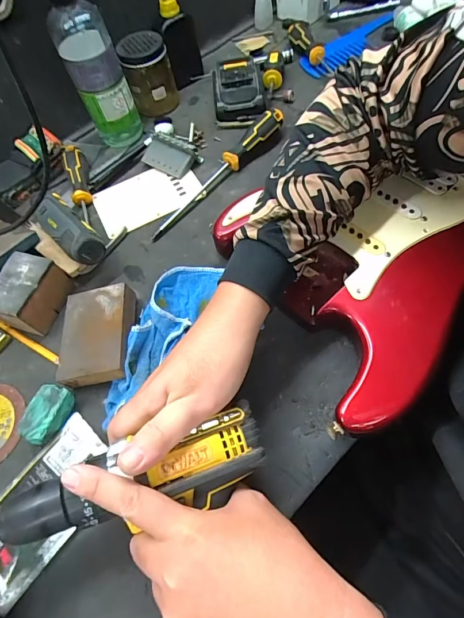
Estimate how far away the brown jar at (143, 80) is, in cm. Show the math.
Opposite edges: (133, 32), (165, 116)
True size ≈ 13.7 cm
Size in pixels = sqrt((165 - 133)^2 + (116 - 32)^2) = 90 px
Focal length ≈ 370 px
Depth = focal length * true size / size in pixels = 370 * 13.7 / 90 = 56.3 cm
